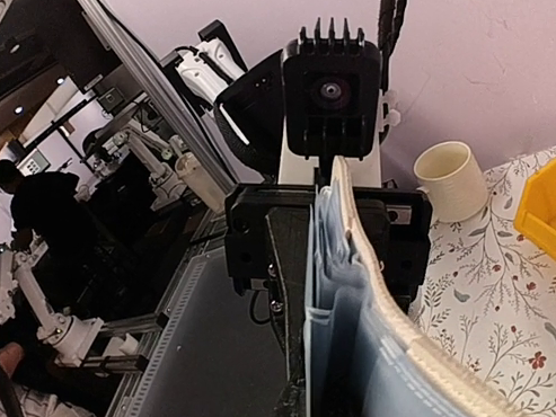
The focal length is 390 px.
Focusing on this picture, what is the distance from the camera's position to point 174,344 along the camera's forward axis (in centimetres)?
71.7

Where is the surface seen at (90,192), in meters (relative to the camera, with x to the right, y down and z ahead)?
(-1.790, -0.151, 3.385)

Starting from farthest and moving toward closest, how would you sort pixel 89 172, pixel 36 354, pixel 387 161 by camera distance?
pixel 89 172, pixel 36 354, pixel 387 161

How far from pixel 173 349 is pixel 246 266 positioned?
0.598 metres

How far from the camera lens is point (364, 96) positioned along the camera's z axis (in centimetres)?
13.2

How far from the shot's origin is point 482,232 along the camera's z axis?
484 millimetres

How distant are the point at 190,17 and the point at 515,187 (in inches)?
23.56

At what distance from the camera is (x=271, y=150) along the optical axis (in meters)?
0.246

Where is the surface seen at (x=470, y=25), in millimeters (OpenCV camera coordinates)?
(291, -282, 490)

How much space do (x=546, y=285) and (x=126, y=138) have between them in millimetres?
1278

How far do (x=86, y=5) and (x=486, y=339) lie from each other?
32.35 inches

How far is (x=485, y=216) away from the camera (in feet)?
1.636

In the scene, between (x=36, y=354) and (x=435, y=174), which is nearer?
(x=435, y=174)

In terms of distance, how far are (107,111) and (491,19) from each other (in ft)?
13.078

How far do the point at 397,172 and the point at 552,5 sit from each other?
0.412 m

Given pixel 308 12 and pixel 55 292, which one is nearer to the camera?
pixel 308 12

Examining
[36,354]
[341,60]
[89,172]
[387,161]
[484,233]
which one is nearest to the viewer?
[341,60]

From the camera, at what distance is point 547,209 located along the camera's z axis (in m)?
0.408

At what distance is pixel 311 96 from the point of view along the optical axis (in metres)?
0.138

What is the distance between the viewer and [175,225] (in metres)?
3.570

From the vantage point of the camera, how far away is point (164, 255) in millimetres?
3233

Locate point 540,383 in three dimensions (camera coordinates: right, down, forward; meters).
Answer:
(0.255, 0.176, 0.289)

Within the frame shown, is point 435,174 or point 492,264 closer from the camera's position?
point 492,264
